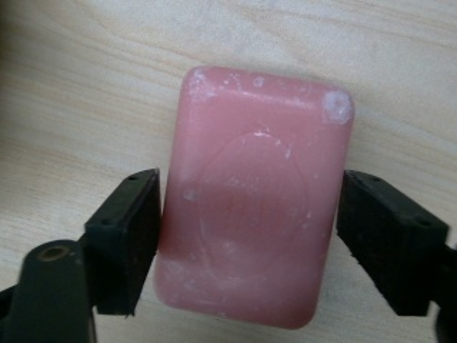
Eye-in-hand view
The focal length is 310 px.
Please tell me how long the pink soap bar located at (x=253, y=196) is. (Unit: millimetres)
approx. 67 millimetres
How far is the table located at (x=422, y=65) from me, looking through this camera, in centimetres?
approx. 11.4 centimetres
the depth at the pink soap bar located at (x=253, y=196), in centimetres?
approx. 8.3 centimetres
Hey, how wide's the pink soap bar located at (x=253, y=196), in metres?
approx. 0.046 metres
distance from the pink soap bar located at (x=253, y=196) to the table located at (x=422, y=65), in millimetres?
approx. 86 millimetres
